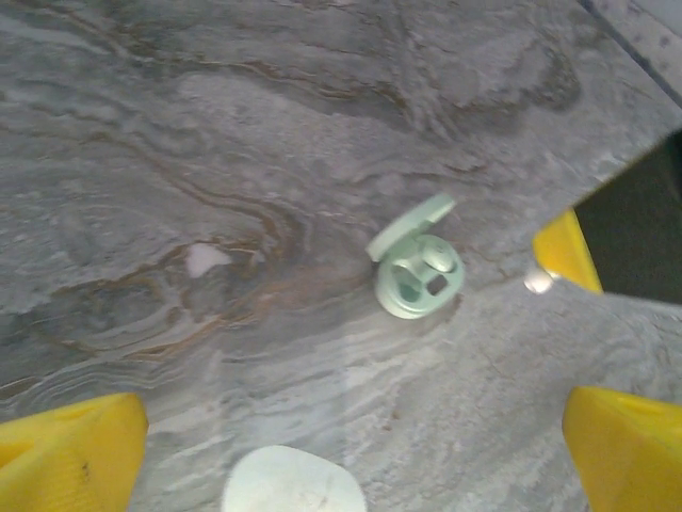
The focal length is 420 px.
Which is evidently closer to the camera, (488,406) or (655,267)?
(655,267)

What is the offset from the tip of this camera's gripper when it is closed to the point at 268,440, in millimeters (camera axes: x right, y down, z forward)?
(-37, 49, 98)

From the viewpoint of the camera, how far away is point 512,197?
32.3 centimetres

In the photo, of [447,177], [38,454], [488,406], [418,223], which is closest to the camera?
[38,454]

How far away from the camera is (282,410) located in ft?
0.653

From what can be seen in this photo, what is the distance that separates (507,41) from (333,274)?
347 mm

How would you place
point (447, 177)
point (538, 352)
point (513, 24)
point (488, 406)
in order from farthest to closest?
point (513, 24)
point (447, 177)
point (538, 352)
point (488, 406)

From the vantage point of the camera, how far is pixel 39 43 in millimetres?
240

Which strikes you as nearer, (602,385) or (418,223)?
(418,223)

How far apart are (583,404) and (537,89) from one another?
40.1 cm

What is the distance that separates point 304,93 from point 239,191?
99 mm

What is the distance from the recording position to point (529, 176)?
341mm

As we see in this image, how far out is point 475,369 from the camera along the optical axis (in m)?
0.245

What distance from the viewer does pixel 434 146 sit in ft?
1.041

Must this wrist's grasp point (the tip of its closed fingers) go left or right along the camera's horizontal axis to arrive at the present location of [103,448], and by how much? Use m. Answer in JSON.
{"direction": "left", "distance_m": 0.048}

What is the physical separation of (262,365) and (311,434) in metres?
0.040

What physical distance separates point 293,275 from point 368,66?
0.197m

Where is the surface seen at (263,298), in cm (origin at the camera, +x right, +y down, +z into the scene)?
(-4.3, 2.2, 22.0)

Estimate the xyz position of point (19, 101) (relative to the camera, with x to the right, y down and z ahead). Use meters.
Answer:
(-0.174, -0.083, 0.221)

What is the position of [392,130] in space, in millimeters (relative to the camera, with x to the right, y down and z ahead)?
(34, -93, 310)

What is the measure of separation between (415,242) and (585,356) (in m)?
0.144

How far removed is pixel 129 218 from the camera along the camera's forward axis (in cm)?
21.4

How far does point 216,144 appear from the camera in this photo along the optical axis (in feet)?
0.825

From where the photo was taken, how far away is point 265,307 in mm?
218

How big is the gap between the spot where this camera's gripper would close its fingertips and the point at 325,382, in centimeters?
12.3

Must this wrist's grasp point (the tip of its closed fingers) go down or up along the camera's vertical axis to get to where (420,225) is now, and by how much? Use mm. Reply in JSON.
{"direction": "up", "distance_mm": 51}

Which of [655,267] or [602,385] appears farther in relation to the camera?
[602,385]
